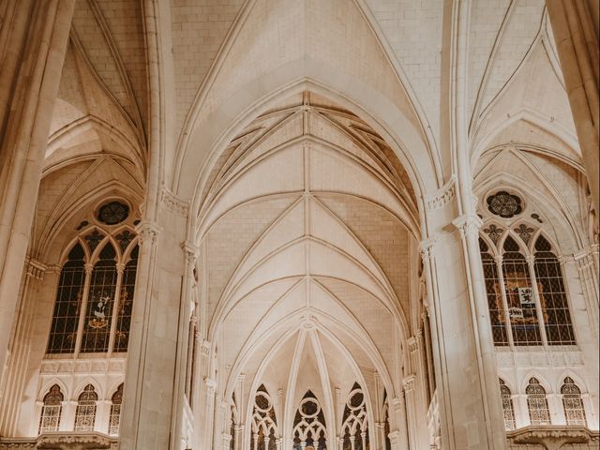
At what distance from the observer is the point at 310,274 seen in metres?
26.8

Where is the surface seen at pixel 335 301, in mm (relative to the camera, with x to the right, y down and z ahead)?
(1402, 3048, 28000)

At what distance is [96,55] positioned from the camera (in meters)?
16.7

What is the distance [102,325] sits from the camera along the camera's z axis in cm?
1958

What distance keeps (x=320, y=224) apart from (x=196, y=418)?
7.66 metres

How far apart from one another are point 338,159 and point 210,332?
7827mm

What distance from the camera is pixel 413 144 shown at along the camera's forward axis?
1700 centimetres

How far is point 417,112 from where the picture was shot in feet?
55.4

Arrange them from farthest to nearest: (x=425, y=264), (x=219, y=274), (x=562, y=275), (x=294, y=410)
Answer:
(x=294, y=410), (x=219, y=274), (x=562, y=275), (x=425, y=264)

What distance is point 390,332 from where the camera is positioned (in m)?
28.3

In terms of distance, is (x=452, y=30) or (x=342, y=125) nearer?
(x=452, y=30)

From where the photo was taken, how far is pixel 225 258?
81.8 feet

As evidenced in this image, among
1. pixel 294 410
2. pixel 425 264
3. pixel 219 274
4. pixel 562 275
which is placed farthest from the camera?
pixel 294 410

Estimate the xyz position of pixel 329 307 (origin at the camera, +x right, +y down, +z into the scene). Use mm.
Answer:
(1204, 3382, 28609)

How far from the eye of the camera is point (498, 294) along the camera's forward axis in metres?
20.0

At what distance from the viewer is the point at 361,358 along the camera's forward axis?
1199 inches

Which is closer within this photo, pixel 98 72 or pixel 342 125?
pixel 98 72

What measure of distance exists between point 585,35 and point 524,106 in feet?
35.6

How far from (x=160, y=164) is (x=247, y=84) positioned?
10.8ft

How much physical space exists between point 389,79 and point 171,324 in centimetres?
787

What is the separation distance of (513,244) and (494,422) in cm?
883

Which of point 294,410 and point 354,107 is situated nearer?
point 354,107

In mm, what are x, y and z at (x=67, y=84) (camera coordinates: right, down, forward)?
(-5780, -3491, 17484)
